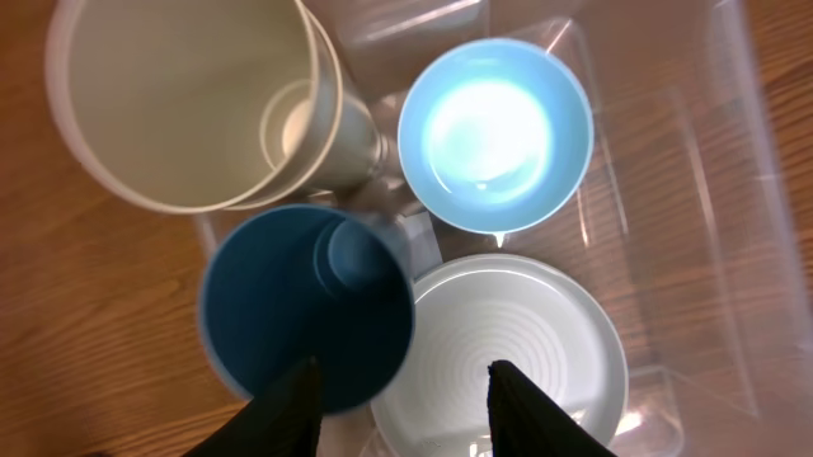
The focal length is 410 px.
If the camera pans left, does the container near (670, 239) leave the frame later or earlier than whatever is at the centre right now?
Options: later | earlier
earlier
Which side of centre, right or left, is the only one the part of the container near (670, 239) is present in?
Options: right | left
right
